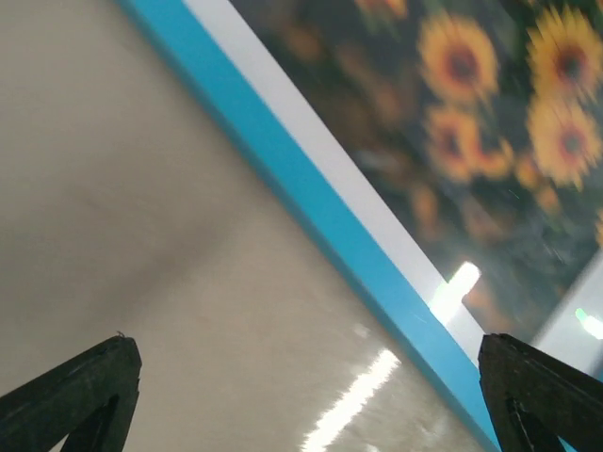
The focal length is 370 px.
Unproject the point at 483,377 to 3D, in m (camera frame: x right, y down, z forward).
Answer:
(0.045, 0.038, 0.091)

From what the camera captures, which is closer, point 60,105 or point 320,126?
point 60,105

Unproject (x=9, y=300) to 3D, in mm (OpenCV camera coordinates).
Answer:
(-116, 29, 145)

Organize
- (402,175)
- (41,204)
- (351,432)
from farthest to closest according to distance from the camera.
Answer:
(402,175) > (351,432) > (41,204)

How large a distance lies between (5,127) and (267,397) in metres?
0.162

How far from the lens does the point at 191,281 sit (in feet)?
0.547

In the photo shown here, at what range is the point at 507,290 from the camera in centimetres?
22.2

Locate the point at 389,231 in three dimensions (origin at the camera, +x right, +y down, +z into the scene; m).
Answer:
(0.047, 0.002, 0.200)

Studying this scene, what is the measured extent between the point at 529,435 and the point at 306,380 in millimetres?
115

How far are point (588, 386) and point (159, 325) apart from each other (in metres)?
0.150

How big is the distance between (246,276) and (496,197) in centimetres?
15.9

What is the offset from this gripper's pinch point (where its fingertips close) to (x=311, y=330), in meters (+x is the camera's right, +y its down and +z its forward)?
(0.003, 0.018, 0.087)

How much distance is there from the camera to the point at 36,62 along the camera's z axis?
0.504 ft

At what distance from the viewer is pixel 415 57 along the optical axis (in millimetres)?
214

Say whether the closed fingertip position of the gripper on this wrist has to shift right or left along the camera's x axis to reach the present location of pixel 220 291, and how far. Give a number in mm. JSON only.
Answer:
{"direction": "left", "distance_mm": 40}

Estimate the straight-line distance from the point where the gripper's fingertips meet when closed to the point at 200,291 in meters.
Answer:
0.087

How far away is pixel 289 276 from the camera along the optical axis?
0.595 ft

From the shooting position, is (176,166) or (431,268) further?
(431,268)

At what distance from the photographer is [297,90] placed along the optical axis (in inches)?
7.45

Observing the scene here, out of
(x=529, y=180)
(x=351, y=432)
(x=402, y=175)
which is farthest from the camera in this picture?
(x=529, y=180)

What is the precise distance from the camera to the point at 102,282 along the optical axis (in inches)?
6.12

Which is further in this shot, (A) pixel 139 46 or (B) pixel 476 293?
(B) pixel 476 293

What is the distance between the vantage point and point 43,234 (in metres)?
0.150

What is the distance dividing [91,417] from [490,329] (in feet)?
0.684

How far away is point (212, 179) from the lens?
0.173 m

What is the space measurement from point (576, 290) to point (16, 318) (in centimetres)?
30.9

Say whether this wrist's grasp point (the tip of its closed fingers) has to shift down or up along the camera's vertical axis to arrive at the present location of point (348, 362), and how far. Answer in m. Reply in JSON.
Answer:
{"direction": "down", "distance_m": 0.035}
